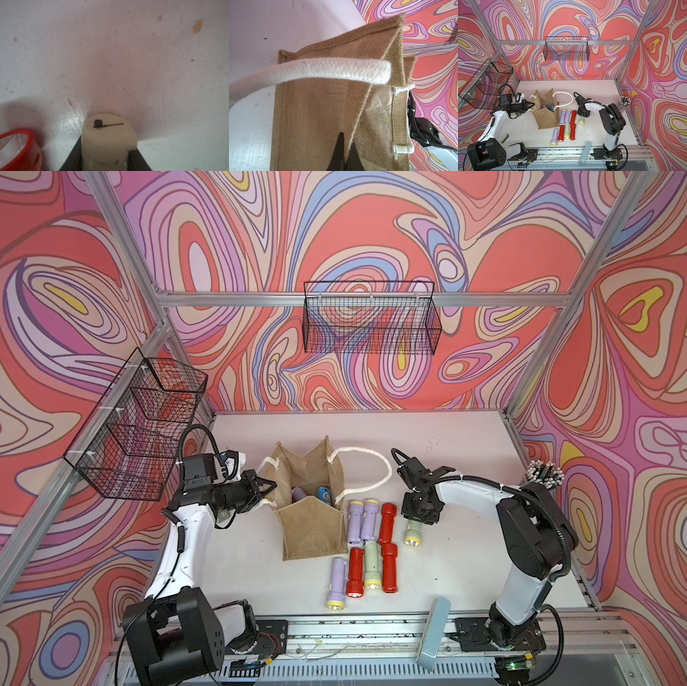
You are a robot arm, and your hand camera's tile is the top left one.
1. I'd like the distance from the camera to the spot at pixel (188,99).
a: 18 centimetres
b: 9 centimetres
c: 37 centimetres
b
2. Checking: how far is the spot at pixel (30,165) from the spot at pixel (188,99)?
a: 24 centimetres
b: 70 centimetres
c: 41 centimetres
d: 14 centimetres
d
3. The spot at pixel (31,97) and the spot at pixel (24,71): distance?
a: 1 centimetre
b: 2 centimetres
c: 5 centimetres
b
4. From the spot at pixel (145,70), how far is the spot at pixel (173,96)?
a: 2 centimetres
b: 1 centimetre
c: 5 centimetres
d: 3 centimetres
d
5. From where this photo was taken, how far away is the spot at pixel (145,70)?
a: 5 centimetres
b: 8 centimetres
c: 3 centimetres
b
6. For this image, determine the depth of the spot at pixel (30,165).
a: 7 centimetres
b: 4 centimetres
a
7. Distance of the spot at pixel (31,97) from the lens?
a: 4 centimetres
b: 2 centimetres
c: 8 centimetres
c
